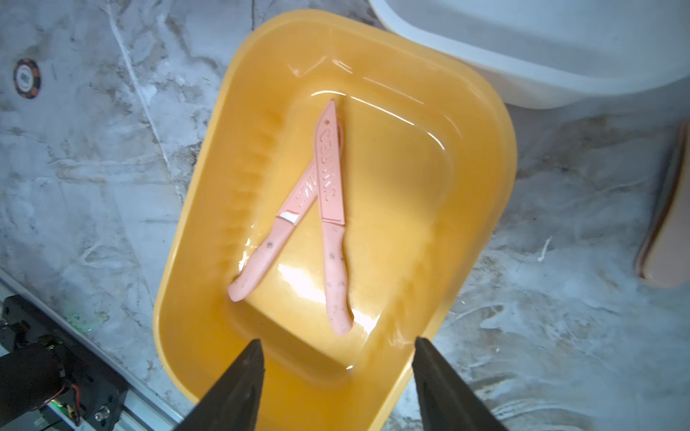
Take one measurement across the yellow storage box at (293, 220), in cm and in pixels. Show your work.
Physical span: about 16.6 cm
Opposite edges: (190, 185), (464, 280)
Span in pixels = sqrt((464 - 190)^2 + (280 - 185)^2) = 290 px
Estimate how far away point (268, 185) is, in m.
0.21
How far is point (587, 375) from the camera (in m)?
0.17
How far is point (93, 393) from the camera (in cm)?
27.7
